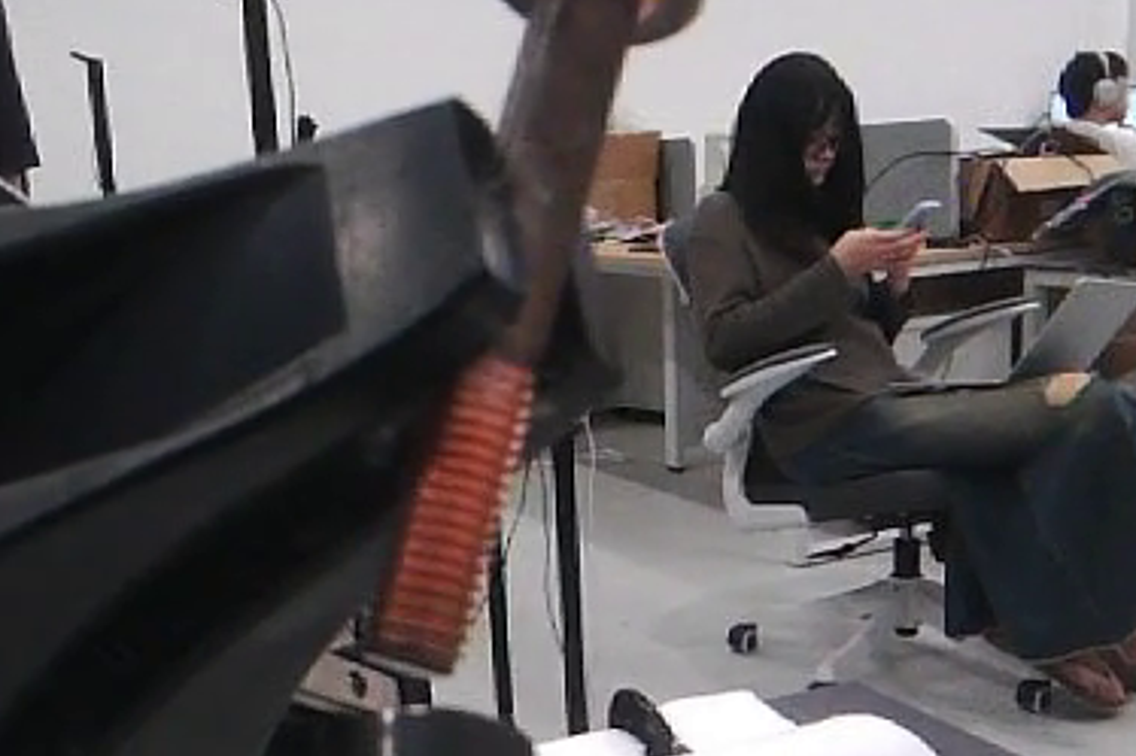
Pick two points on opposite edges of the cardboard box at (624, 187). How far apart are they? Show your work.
Actual size ≈ 28.2 cm
Edge pixels: (623, 220), (627, 135)
Size in the image = sqrt((627 - 623)^2 + (220 - 135)^2) = 85 px
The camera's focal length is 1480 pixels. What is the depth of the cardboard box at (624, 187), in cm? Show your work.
Depth = focal length * actual size / size in the image = 1480 * 28.2 / 85 = 491.0 cm
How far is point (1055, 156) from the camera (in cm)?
364.2
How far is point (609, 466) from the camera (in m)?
5.063
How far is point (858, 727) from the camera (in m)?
0.735
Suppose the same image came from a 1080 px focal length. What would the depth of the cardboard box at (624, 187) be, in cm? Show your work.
Depth = focal length * actual size / size in the image = 1080 * 28.2 / 85 = 358.3 cm
